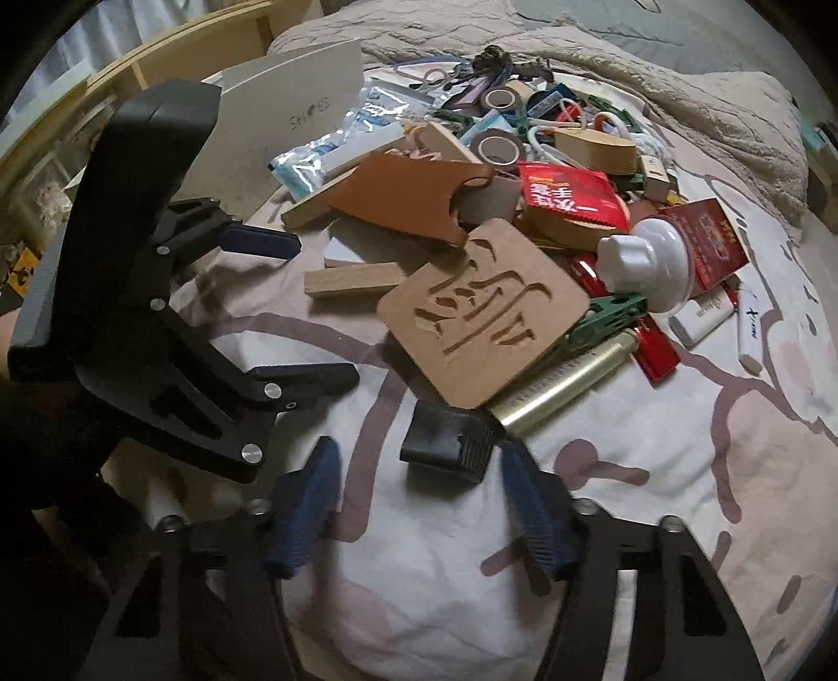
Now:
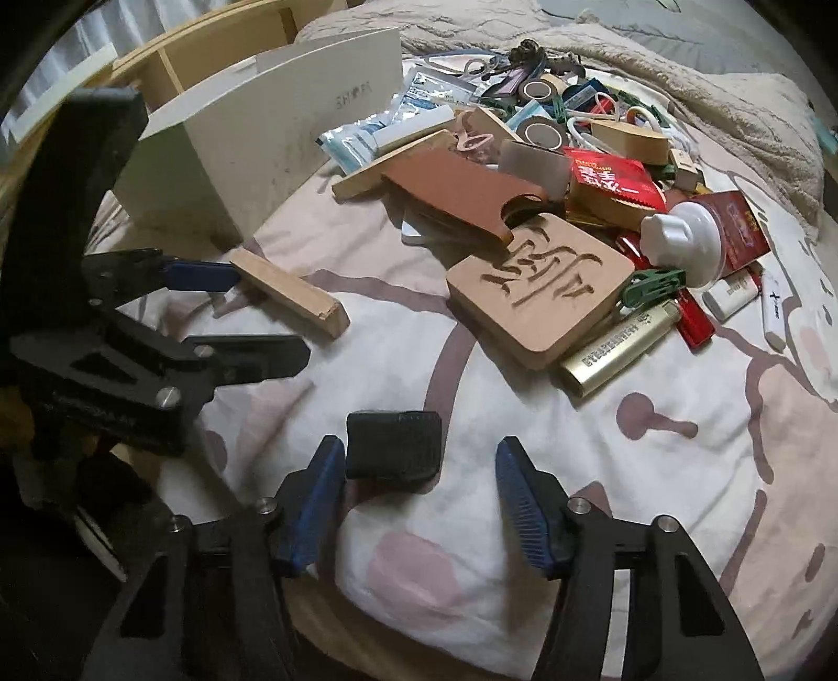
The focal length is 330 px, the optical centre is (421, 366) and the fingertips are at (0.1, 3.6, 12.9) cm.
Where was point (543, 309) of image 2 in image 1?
[477, 358]
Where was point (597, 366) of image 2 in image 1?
[529, 406]
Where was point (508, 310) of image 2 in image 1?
[439, 358]
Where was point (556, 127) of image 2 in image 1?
[514, 139]
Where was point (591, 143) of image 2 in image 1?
[552, 155]
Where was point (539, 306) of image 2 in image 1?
[472, 354]
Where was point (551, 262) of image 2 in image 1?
[493, 293]
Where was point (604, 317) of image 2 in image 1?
[546, 356]
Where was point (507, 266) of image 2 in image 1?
[443, 297]
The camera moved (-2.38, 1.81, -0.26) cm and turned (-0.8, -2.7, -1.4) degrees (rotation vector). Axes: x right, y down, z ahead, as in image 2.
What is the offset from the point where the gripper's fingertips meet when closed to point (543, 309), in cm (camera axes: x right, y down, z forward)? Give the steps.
In image 1: (477, 358)
Lens distortion: too large to triangulate
Depth ≈ 12.5 cm
Right of the camera ≈ 5.0 cm
Down from the camera ≈ -2.3 cm
Offset = (right, down, depth) - fingertips = (5.0, -2.3, 12.5) - (0.1, 3.6, 12.9) = (4.9, -5.9, -0.4) cm
Between the fingers? no
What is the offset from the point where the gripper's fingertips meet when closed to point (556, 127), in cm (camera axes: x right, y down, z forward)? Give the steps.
In image 1: (514, 139)
Lens distortion: too large to triangulate
Depth ≈ 18.4 cm
Right of the camera ≈ 10.2 cm
Down from the camera ≈ -18.1 cm
Offset = (right, down, depth) - fingertips = (10.2, -18.1, 18.4) - (0.1, 3.6, 12.9) = (10.1, -21.7, 5.5) cm
Between the fingers? no
